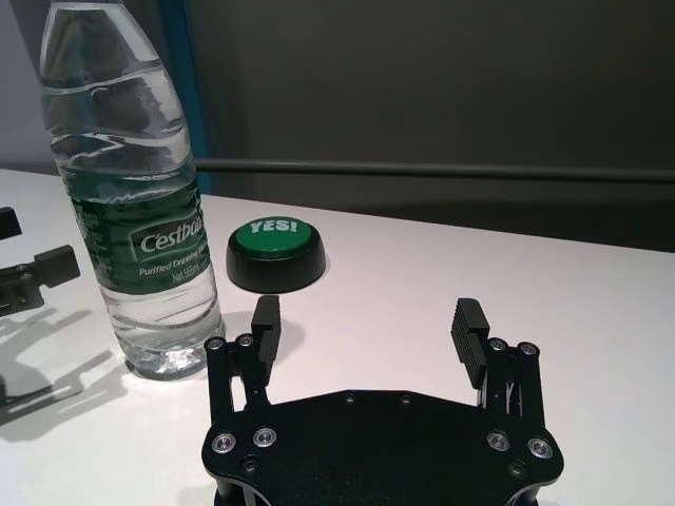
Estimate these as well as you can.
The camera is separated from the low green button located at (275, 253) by 331 millimetres.
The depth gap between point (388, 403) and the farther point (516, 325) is 185 millimetres.
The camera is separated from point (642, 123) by 623 millimetres.
